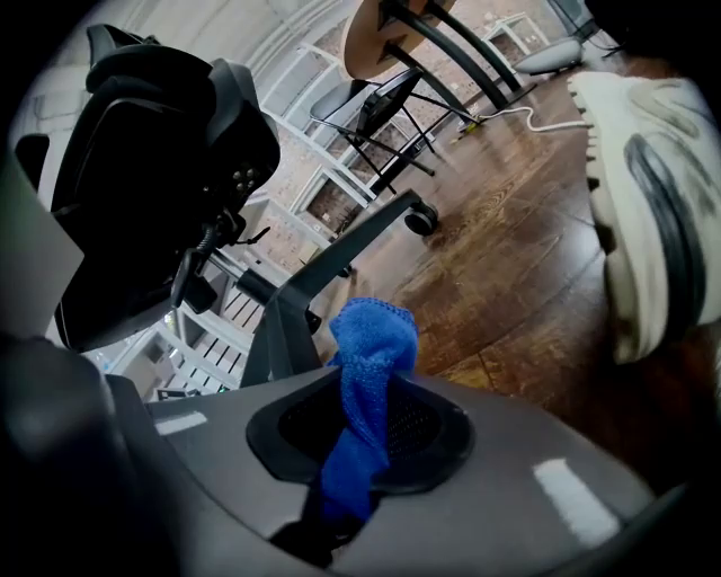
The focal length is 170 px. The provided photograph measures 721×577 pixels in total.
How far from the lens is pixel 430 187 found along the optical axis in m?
0.520

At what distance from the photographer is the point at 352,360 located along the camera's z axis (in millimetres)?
94

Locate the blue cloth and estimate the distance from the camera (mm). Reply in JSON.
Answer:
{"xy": [370, 356], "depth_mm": 96}

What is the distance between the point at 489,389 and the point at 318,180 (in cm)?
238.6

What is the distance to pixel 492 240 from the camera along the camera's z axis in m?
0.186

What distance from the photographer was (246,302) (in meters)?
2.406

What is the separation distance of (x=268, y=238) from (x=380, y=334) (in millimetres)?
3389

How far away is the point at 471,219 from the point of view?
0.245m

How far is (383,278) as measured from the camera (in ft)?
1.252

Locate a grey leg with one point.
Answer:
(281, 326)

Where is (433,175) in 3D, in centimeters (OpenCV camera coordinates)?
(28.3, -44.0, 59.3)

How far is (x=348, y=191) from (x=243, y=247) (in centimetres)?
138.8

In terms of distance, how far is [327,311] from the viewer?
0.578m

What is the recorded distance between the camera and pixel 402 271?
0.333 meters

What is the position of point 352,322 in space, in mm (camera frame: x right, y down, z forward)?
(-7, 24, 103)

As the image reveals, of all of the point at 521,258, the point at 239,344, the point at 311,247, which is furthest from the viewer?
the point at 311,247

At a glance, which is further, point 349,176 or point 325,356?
point 349,176

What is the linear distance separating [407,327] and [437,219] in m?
0.312

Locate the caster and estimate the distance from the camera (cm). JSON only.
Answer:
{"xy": [423, 221], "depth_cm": 32.9}

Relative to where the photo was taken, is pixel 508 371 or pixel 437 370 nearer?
pixel 508 371
